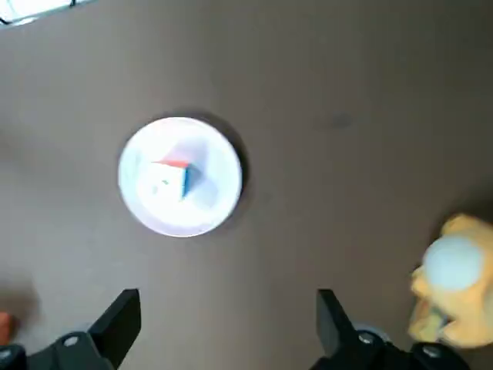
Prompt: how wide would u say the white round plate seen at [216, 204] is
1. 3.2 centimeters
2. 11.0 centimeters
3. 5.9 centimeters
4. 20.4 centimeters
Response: 4

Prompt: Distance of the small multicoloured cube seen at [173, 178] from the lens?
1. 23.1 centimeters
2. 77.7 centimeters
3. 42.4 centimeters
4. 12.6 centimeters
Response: 3

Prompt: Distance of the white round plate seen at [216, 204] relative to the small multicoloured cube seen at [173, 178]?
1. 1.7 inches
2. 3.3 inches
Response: 2

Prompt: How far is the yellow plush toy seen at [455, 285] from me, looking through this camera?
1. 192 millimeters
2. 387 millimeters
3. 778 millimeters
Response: 2

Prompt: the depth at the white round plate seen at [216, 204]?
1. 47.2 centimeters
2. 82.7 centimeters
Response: 1

